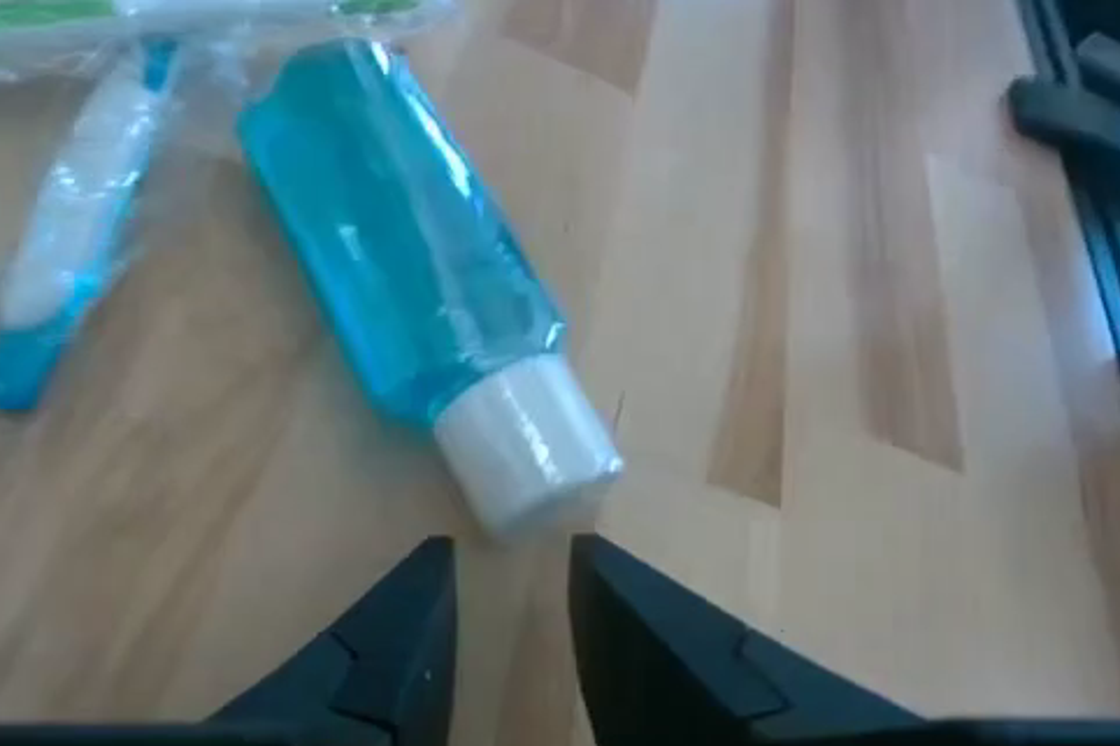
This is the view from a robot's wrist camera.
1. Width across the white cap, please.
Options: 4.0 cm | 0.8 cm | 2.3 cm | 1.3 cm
2.3 cm
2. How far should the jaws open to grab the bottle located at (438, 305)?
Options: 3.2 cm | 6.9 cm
3.2 cm
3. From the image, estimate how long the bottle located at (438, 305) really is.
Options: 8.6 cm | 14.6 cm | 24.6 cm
8.6 cm
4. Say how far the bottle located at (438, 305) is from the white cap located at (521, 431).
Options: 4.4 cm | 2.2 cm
2.2 cm
